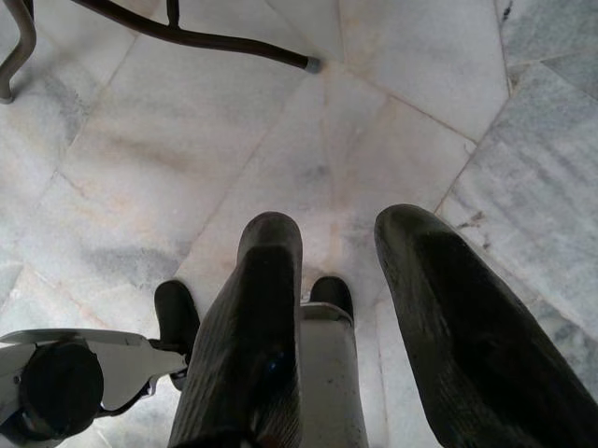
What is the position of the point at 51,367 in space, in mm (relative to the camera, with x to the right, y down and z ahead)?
(-217, 129, 330)

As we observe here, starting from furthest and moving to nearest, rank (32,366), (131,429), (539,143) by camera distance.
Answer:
(131,429)
(539,143)
(32,366)

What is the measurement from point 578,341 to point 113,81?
3.078 feet

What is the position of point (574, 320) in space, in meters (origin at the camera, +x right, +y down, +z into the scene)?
(0.443, 0.163, 0.607)

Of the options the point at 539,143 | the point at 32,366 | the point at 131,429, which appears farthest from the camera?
the point at 131,429

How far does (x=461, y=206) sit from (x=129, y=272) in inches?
23.61

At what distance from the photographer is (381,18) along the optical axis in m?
0.664

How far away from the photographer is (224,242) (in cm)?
67.3

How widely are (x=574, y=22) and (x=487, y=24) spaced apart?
0.449 feet

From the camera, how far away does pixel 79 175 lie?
72.6 cm

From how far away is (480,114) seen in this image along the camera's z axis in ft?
2.094

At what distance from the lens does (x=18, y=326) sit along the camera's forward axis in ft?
2.395

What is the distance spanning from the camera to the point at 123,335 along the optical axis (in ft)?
1.439

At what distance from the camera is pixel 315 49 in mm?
674

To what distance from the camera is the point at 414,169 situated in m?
0.644

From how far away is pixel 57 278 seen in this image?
719 mm

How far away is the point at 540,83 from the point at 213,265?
63.9 cm

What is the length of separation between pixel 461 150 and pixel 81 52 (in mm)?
742

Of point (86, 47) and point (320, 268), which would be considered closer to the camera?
point (320, 268)

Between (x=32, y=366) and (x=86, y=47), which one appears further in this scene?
(x=86, y=47)

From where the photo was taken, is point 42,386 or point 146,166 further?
point 146,166

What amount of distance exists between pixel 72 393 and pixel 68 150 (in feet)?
1.791

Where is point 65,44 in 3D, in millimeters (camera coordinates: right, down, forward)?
(-464, -350, 750)
